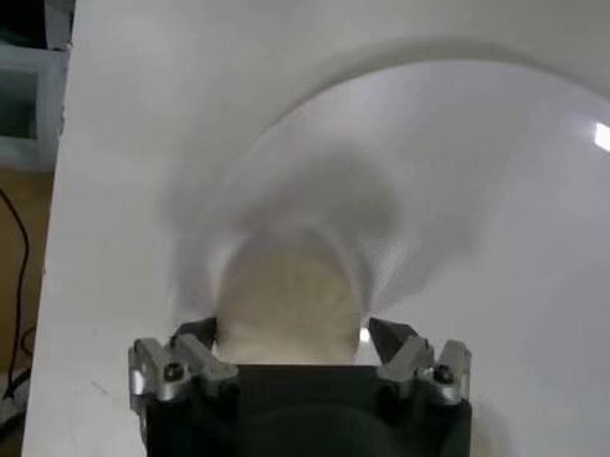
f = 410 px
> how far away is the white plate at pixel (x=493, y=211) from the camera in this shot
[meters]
0.245 m
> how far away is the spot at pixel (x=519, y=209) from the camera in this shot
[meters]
0.245 m
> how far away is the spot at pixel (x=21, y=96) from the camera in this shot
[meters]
0.720 m
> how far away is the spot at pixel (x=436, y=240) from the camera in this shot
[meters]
0.245 m
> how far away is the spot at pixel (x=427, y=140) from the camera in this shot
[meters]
0.234 m
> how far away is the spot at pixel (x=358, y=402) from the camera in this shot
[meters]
0.144 m
